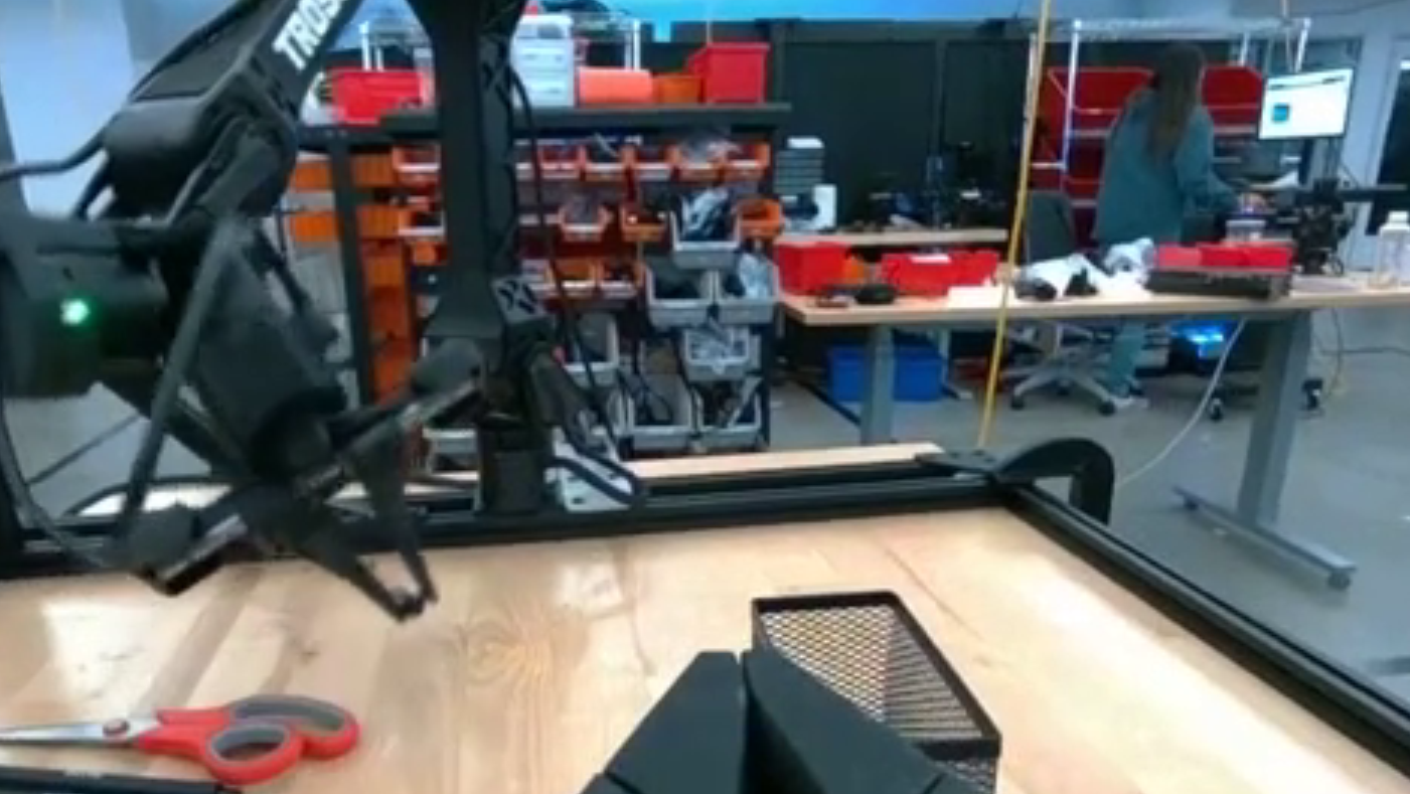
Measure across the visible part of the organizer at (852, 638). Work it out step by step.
True size ≈ 8.4 cm
Edge pixels: (793, 598), (998, 732)
Size in the image = √((998 − 793)² + (732 − 598)²) = 245 px
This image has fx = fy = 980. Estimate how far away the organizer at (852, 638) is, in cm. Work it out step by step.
Depth = focal length × true size / size in the image = 980 × 8.4 / 245 = 33.6 cm
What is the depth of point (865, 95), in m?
4.39
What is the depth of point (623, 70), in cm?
216.4
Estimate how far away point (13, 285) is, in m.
0.38
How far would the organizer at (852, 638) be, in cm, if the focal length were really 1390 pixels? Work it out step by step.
Depth = focal length × true size / size in the image = 1390 × 8.4 / 245 = 47.7 cm
